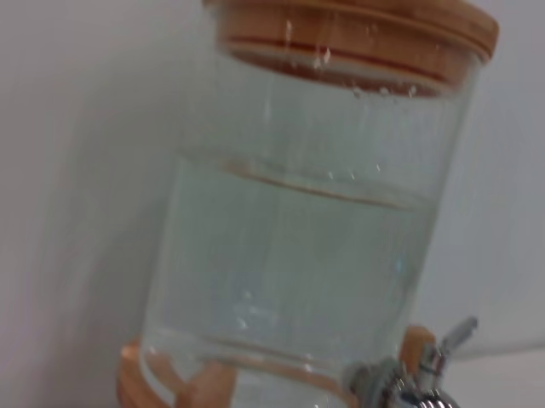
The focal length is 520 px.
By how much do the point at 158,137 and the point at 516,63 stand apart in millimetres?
401

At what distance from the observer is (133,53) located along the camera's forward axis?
355 mm

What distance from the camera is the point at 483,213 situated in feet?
1.97

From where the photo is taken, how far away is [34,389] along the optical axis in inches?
15.34

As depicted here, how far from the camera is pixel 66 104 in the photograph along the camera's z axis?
346 mm

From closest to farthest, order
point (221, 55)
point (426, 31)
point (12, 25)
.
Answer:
point (426, 31), point (221, 55), point (12, 25)

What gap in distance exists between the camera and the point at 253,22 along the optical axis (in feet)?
0.76

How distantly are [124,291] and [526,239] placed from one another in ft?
1.67

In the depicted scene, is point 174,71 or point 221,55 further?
point 174,71

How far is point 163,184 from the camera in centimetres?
38.1

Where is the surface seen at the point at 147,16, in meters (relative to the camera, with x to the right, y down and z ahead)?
(-0.080, -0.129, 0.353)

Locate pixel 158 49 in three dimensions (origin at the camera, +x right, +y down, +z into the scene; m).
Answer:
(-0.074, -0.109, 0.360)

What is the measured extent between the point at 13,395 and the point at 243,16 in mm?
321

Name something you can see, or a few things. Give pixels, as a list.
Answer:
- chrome faucet (417,377)
- jar (306,246)

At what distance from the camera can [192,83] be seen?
0.37 metres

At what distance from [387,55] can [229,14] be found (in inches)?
3.01

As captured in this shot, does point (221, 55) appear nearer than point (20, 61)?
Yes

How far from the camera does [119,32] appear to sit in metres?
0.35
